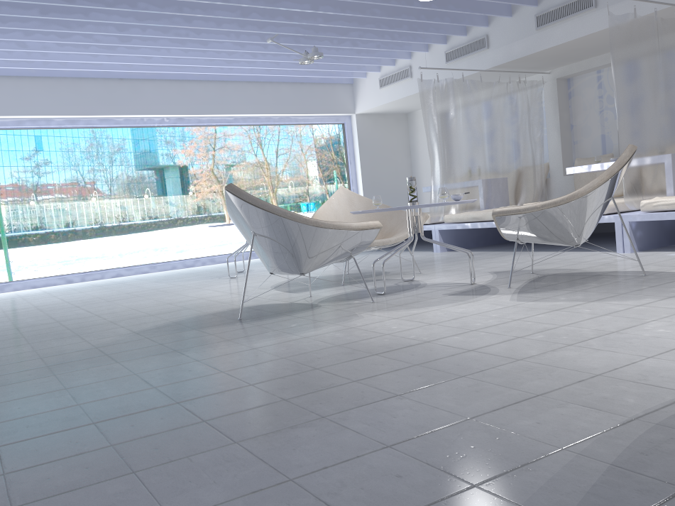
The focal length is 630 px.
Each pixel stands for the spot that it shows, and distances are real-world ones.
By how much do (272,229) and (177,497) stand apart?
2.25m

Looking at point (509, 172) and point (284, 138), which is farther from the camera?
point (284, 138)

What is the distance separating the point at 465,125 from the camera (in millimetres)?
7046

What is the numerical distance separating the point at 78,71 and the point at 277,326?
577cm

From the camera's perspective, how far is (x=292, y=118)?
920cm

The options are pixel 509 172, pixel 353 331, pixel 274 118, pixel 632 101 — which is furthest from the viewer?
pixel 274 118

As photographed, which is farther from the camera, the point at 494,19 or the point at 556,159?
the point at 556,159

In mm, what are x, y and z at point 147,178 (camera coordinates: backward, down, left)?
(-9728, -1154, 2937)

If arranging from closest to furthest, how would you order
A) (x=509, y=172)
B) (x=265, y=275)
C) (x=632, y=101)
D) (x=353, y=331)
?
(x=353, y=331) < (x=632, y=101) < (x=265, y=275) < (x=509, y=172)

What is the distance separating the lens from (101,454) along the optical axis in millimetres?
1552

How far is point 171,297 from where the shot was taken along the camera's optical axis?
16.3ft

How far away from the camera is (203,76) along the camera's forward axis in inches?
328

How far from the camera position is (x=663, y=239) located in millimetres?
5121

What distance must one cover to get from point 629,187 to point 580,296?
7.09 ft

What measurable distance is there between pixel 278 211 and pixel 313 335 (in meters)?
0.80

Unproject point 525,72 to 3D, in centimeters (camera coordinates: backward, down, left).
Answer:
(-751, -215, -223)

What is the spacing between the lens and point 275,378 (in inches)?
83.8

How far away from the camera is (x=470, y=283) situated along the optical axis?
3989 mm

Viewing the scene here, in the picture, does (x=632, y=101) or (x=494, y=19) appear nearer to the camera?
(x=632, y=101)

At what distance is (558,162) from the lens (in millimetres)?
7786

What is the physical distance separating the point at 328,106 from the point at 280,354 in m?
7.34

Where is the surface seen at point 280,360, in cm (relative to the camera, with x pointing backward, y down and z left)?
(-239, 41, 22)

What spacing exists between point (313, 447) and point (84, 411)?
0.88 metres
